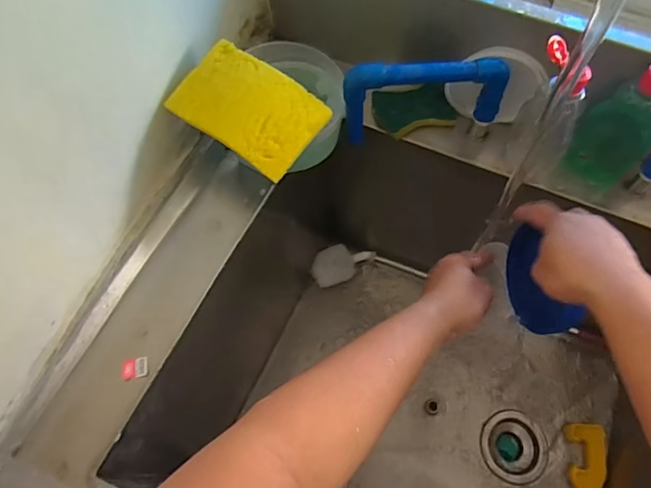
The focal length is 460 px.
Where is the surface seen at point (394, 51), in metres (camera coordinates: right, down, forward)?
(0.095, -0.263, 0.617)

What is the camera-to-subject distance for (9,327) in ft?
1.342

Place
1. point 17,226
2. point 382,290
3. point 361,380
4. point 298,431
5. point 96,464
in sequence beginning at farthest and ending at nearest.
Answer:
point 382,290 → point 96,464 → point 17,226 → point 361,380 → point 298,431

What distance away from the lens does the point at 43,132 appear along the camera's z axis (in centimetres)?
40.1

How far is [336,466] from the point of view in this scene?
1.001 ft

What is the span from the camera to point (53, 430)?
448mm

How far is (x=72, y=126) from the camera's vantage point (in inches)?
16.80

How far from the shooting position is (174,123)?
1.747 ft

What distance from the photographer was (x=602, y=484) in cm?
69.9

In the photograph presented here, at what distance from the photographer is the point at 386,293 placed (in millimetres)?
877

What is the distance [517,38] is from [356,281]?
0.540 metres

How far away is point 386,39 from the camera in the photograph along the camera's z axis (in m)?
0.603

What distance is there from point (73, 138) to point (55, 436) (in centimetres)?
26.7

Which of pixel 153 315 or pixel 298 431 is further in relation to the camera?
pixel 153 315

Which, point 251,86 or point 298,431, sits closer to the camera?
point 298,431

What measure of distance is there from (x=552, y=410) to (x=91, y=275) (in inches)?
29.40

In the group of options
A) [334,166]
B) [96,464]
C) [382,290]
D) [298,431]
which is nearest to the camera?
[298,431]

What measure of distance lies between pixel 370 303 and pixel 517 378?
29.8 cm

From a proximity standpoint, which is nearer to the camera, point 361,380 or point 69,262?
point 361,380

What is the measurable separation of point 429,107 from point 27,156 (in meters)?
0.424

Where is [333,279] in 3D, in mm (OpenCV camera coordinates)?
(18, 67, 864)

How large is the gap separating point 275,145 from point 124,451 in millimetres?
323

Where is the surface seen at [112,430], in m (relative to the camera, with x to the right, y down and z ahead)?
(-0.189, 0.168, 0.442)
